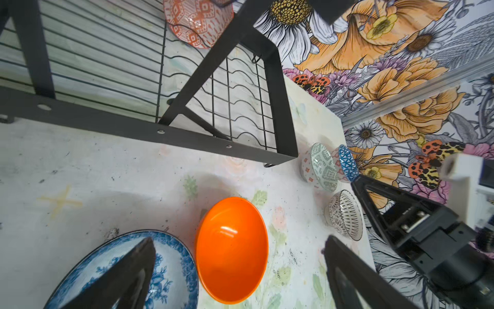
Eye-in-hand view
If the hand sits mid-frame, which side of it, left or right, has less room to spare because of the blue-white floral bowl seen at (171, 267)?
[A] left [B] right
Answer: A
In photo terms, if a rope tied to the blue-white floral bowl seen at (171, 267) is pulled rightwards, does the blue-white floral bowl seen at (171, 267) move away from the centre or toward the centre?
[A] away from the centre [B] toward the centre
Answer: B
